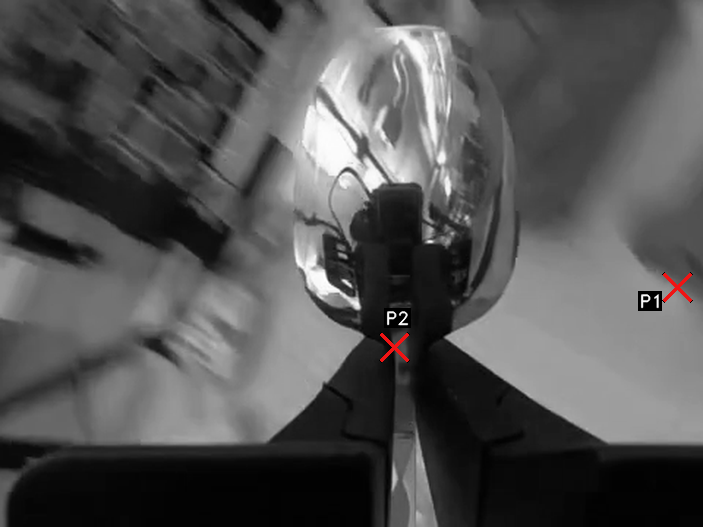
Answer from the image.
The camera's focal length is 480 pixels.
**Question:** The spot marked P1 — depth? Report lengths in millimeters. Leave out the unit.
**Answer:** 259

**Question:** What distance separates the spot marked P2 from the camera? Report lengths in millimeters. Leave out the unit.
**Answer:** 94

